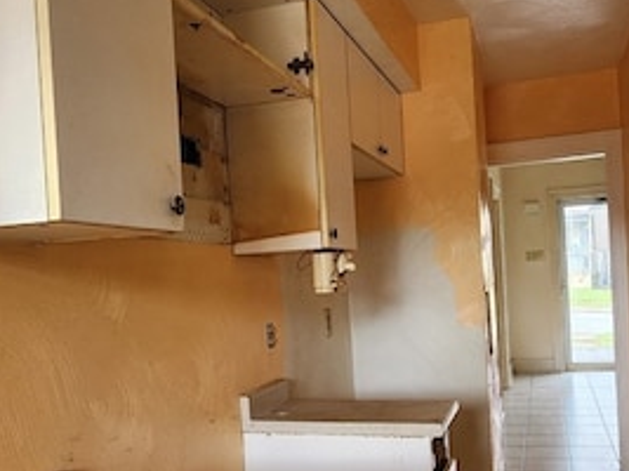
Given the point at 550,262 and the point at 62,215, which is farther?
the point at 550,262

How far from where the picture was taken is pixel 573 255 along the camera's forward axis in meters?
7.71

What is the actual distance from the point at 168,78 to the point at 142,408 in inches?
30.7

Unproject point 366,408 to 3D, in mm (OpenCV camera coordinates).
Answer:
(182, 580, 1959)

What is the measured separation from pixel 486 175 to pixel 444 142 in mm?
615

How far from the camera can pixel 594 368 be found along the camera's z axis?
7075mm

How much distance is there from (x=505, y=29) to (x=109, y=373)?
248cm

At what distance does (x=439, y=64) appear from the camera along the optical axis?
286 centimetres

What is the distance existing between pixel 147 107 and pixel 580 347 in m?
7.55

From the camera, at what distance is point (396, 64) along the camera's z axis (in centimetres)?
253

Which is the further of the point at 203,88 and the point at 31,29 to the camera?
the point at 203,88

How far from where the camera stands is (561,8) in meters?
2.75

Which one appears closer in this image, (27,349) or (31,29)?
(31,29)

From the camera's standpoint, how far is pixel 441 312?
2756 millimetres

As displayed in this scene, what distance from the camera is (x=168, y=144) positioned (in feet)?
3.71

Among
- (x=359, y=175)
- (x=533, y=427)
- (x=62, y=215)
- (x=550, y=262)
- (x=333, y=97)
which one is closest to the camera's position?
(x=62, y=215)

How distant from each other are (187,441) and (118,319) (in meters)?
0.40

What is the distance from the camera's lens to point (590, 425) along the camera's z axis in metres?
4.69

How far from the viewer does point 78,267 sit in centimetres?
133

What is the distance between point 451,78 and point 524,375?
16.9 ft

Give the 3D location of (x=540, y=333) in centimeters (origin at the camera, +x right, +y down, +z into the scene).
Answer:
(281, 122, 712)

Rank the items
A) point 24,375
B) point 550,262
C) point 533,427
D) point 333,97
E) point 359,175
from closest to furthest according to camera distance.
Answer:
point 24,375 → point 333,97 → point 359,175 → point 533,427 → point 550,262

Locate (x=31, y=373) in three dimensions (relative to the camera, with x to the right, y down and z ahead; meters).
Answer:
(-0.52, 0.27, 1.18)
